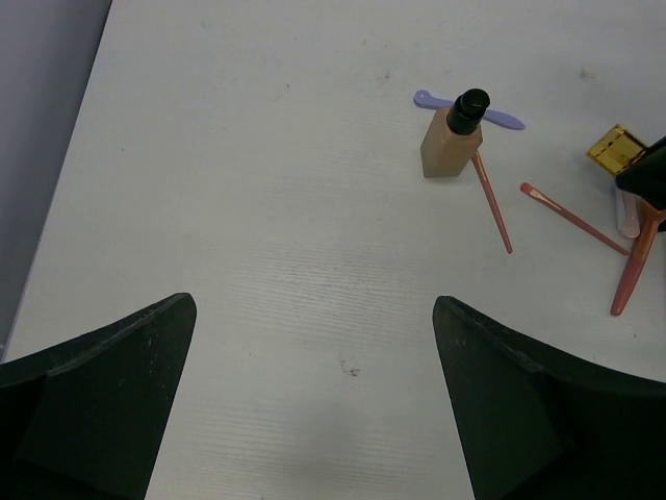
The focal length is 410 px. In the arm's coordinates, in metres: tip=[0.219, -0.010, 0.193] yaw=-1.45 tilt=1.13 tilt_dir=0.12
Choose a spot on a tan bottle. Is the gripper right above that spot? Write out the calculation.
Tan bottle: pixel (454, 138)
Where the gripper would land: (321, 335)
Gap right in the image ≈ 0.097 m
Gap up in the image ≈ 0.137 m
Image right, in the arm's axes = (cos(yaw), sin(yaw)) = (cos(-1.45), sin(-1.45)) = (0.121, -0.993)
Image up, in the arm's axes = (-sin(yaw), cos(yaw)) = (0.993, 0.121)
Move = gap right × image right + gap up × image up = 0.097 × (0.121, -0.993) + 0.137 × (0.993, 0.121) = (0.148, -0.080) m
Target = tip + move = (0.219, -0.010) + (0.148, -0.080) = (0.367, -0.090) m
Length of the move = √(0.148² + (-0.080)²) = 0.168 m
Lined up (within 0.02 m)? 0.168 ≥ 0.02, so no
